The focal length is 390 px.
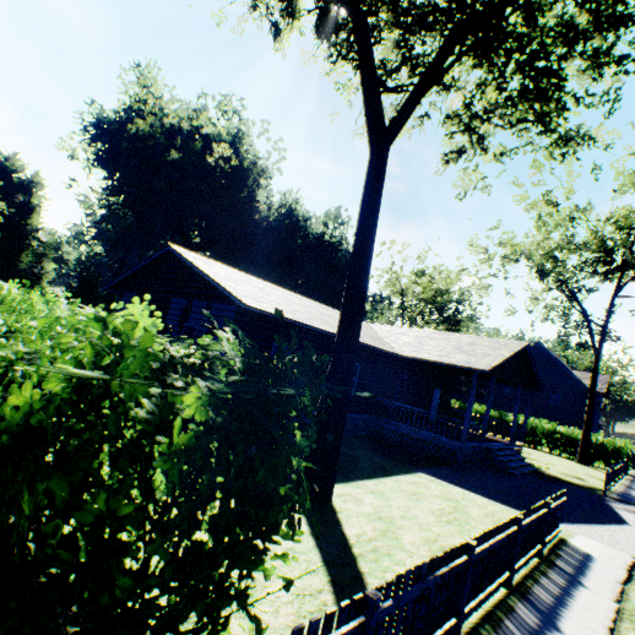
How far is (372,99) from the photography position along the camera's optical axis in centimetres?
1126

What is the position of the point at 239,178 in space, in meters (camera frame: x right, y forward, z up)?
(-8.88, 44.64, 15.84)

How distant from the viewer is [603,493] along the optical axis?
18814 mm

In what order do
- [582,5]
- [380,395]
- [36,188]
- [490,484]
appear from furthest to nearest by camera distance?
[36,188]
[380,395]
[490,484]
[582,5]

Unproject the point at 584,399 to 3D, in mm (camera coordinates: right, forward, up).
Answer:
(29438, 43674, -9006)

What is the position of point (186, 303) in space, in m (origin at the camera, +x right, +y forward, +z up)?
(-5.35, 16.00, 0.58)

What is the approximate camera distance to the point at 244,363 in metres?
2.73

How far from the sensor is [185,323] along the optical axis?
15682 mm

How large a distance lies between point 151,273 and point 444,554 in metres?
17.6

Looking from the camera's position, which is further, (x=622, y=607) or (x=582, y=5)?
(x=582, y=5)

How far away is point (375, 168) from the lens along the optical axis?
10593 mm

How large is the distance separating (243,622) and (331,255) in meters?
56.0

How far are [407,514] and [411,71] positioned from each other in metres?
11.6

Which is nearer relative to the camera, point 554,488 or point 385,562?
point 385,562

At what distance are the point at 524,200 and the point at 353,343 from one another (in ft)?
85.4

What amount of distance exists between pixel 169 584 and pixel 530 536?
870cm

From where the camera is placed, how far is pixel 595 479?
2371cm

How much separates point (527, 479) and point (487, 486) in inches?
189

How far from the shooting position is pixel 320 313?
65.3 ft

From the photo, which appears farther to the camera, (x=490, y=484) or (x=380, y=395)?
(x=380, y=395)

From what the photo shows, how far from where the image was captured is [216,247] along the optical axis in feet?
184

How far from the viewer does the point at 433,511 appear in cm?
1050

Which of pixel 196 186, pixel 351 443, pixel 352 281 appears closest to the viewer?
pixel 352 281
